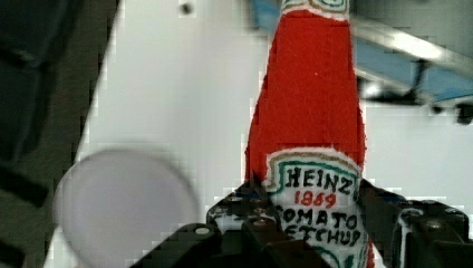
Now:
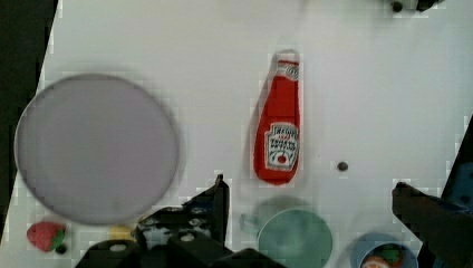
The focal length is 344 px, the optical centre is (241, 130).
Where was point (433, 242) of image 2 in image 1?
on the gripper
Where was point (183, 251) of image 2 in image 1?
on the gripper
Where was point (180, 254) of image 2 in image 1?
on the gripper
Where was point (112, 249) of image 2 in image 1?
on the gripper
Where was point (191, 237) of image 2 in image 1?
on the gripper
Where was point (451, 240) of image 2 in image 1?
on the gripper
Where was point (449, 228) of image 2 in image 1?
on the gripper
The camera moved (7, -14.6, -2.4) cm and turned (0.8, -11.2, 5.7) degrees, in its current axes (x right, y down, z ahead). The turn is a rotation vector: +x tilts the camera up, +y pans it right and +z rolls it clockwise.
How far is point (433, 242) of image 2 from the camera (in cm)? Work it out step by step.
Match in image 1: it moves with the camera, so can't triangulate
Depth by eye ~ 13.7 cm
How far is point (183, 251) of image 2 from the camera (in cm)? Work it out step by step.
Match in image 1: it moves with the camera, so can't triangulate
Depth by eye ~ 9.5 cm
